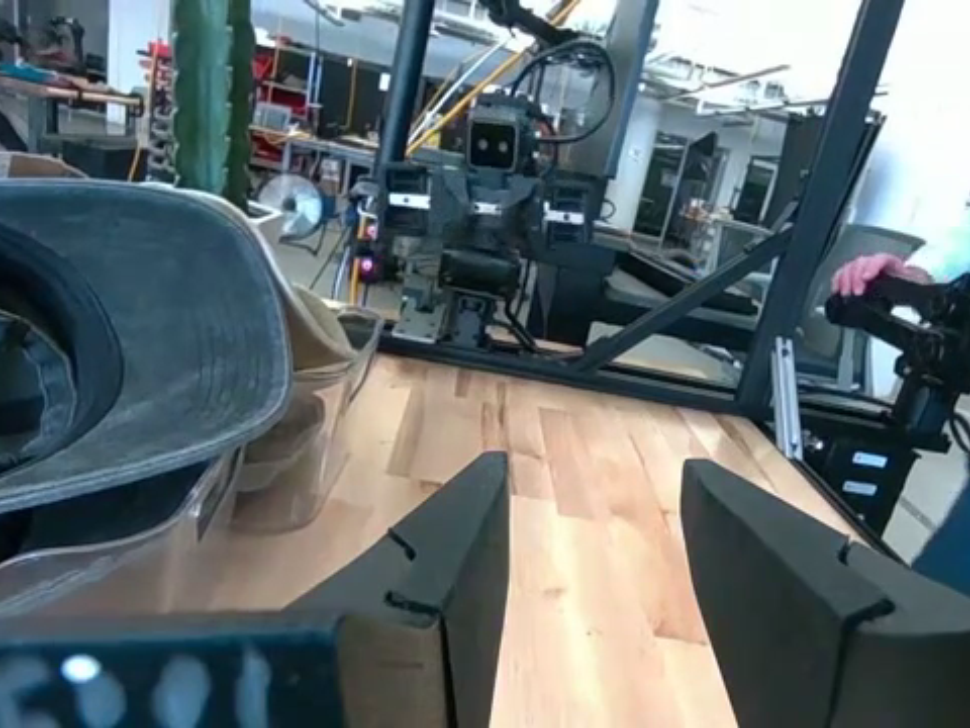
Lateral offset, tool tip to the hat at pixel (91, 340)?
left: 18.3 cm
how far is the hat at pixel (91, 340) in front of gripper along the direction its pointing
13.8 cm
